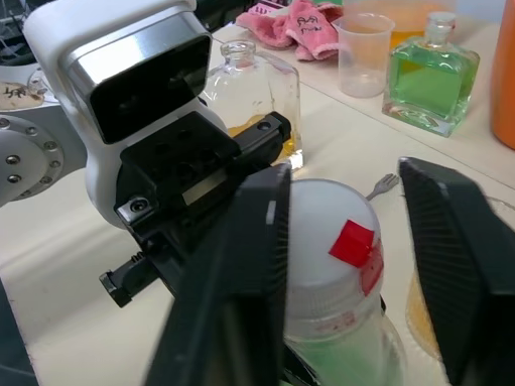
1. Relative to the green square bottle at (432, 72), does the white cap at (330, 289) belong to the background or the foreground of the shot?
the foreground
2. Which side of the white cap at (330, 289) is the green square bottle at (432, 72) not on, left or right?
left
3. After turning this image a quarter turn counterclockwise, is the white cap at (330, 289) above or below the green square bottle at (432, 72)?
below
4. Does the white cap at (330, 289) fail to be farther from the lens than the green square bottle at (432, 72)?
yes
